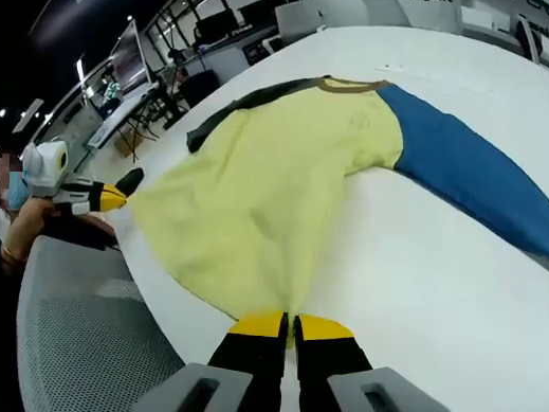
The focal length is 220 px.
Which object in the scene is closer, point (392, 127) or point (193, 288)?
point (193, 288)

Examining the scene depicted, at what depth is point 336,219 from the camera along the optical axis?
0.200 meters

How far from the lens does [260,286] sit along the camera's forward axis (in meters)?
0.174

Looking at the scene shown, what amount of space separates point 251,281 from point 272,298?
1.18 inches

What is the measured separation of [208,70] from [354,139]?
2.443 meters

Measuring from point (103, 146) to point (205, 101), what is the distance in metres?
0.333

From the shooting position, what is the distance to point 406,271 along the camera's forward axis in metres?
0.148

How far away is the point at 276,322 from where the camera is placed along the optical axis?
8.6 centimetres

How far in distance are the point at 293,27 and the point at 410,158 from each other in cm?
221.8

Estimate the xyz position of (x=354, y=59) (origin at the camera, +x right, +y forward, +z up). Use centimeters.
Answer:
(19.2, 43.6, 36.2)

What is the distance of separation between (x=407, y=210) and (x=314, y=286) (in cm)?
10.9

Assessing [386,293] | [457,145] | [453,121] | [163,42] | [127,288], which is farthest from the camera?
[163,42]

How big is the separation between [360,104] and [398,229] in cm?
21.7

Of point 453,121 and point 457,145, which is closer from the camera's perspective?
point 457,145

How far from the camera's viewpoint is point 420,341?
0.112 m

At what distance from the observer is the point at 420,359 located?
10.3 centimetres

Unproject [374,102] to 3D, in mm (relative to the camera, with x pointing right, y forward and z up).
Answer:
(151, 288, 160)

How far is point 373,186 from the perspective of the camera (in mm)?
206

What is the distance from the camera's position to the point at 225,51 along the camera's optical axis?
176.2 centimetres

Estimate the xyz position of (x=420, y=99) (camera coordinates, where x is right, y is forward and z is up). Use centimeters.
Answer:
(22.6, 26.5, 17.0)

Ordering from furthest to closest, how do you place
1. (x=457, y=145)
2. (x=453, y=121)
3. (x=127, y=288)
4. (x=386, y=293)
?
1. (x=127, y=288)
2. (x=453, y=121)
3. (x=457, y=145)
4. (x=386, y=293)

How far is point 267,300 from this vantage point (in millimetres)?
164

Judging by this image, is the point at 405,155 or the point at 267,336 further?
the point at 405,155
